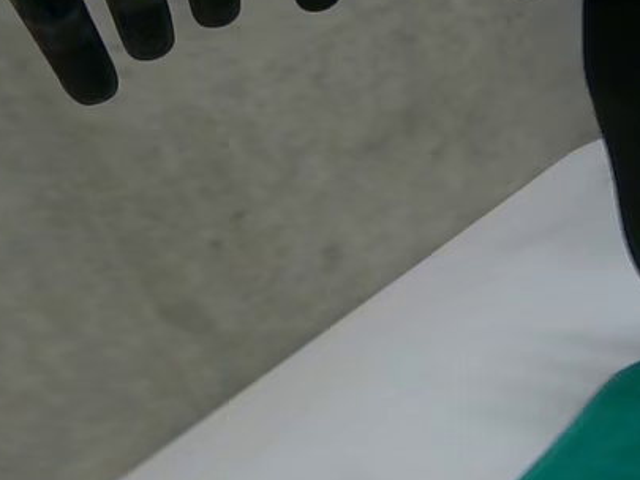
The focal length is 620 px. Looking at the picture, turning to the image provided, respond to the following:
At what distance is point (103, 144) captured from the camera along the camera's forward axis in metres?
0.635

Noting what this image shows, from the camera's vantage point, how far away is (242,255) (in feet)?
2.264

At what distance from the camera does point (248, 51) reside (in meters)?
0.703

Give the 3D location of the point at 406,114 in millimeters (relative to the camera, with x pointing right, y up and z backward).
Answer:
(110, 159, -784)

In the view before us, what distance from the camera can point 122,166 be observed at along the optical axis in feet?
2.106

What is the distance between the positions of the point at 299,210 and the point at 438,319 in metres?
0.227

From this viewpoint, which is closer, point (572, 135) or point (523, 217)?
point (523, 217)

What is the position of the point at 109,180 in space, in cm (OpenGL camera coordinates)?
(-21.4, 6.1, -63.6)

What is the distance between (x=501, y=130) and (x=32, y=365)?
0.642 m

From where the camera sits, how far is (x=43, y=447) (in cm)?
60.0

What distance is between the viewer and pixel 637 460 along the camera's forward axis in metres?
0.246

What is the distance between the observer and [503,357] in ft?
1.444

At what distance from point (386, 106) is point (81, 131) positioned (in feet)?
1.178

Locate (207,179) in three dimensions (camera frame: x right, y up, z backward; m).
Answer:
(-0.122, 0.066, -0.678)

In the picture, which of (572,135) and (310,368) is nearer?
(310,368)

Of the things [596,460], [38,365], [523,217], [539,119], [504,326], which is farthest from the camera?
[539,119]

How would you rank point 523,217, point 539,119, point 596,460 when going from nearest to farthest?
point 596,460, point 523,217, point 539,119

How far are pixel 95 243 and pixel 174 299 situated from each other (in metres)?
0.098

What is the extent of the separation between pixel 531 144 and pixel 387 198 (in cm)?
25.0

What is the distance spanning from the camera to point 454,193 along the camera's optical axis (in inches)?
31.84

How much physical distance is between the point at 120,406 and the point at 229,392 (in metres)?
0.113

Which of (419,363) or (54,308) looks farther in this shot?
(54,308)

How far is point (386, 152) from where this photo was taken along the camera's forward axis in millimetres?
770
